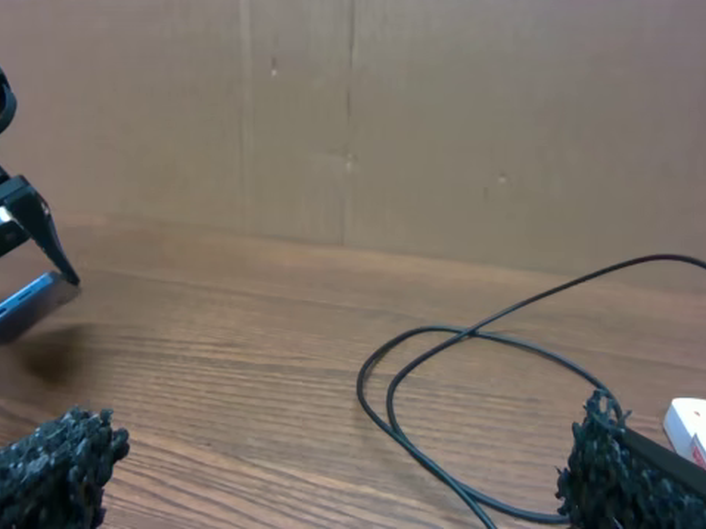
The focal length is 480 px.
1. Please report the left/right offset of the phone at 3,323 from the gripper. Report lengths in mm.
Left: 223 mm
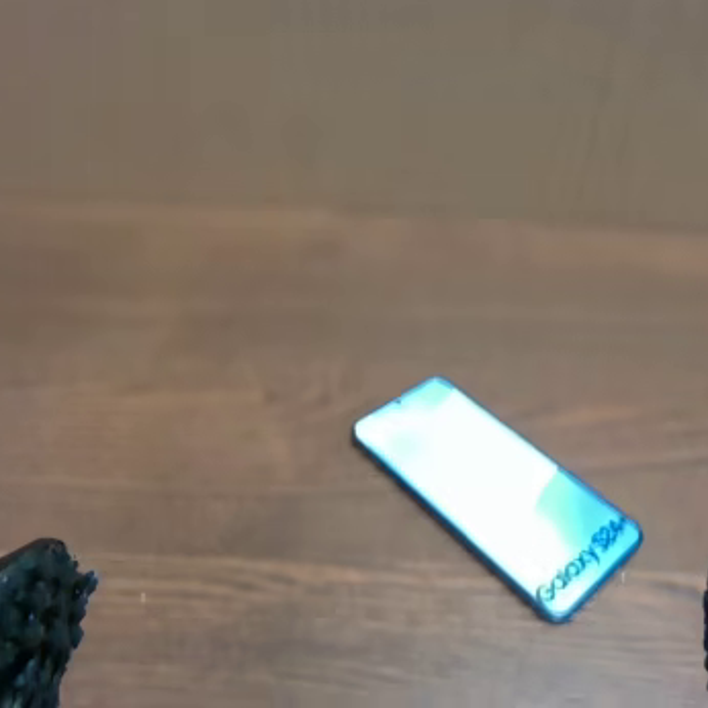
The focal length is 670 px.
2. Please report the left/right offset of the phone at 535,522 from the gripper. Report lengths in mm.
Right: 68 mm
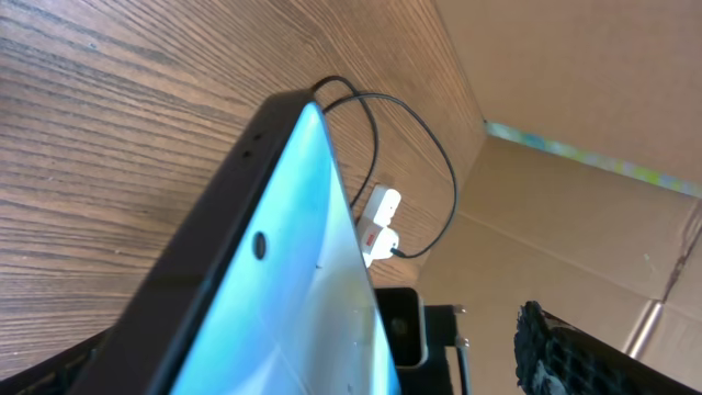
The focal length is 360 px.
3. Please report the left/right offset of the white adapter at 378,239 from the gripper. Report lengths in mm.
Right: 39 mm
